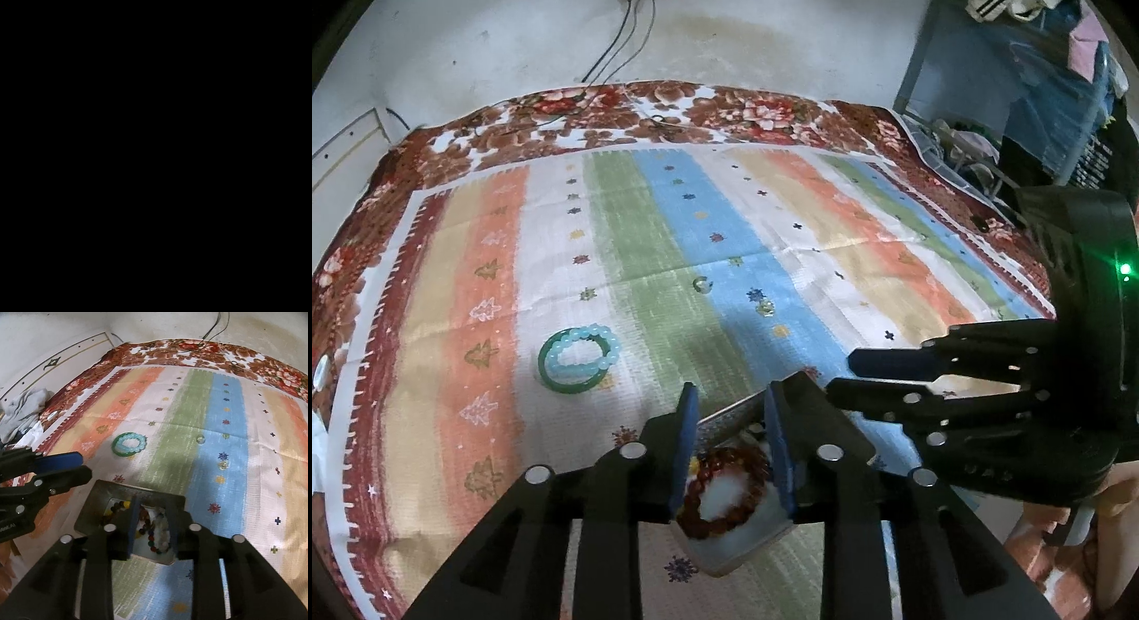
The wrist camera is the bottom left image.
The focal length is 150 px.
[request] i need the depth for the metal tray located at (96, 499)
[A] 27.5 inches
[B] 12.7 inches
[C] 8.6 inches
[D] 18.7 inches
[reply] C
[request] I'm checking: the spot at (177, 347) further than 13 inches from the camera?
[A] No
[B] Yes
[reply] B
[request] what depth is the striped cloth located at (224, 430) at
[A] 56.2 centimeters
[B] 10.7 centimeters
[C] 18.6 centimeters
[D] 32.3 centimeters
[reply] D
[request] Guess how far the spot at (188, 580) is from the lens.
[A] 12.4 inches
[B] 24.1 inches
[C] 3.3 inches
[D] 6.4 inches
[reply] D
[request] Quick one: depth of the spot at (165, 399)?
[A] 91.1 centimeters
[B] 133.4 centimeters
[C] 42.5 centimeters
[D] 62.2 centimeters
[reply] C
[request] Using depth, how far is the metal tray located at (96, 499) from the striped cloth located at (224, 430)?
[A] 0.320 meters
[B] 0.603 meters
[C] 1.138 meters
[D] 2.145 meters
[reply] A
